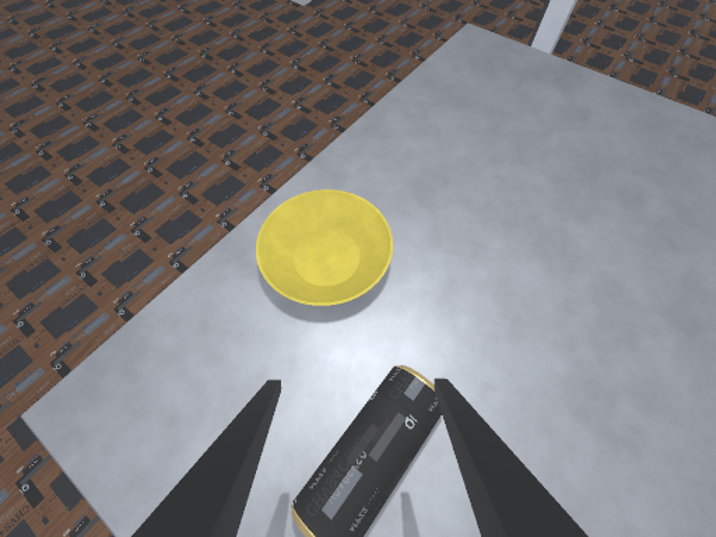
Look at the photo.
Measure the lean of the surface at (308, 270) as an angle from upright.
89°
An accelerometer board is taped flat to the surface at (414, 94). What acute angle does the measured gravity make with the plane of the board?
90°
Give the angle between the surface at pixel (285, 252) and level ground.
38°
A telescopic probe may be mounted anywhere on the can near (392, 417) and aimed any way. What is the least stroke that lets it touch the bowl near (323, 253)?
0.069 meters
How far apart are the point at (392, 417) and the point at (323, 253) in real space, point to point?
0.184 meters
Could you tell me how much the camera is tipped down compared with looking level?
62°
